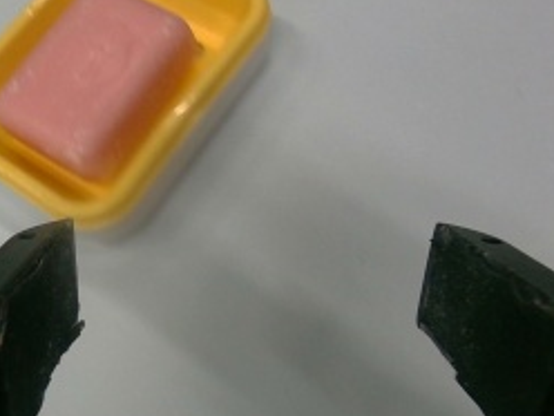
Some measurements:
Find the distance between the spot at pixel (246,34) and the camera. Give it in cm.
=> 19.9 cm.
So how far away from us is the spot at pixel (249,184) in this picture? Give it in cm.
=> 21.5 cm.
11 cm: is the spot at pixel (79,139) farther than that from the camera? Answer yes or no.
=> Yes.
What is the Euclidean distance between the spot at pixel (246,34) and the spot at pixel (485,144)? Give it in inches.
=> 4.5 in.
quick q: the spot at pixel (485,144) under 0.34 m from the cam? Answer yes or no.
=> Yes.
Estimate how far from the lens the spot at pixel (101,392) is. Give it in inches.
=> 7.1 in.
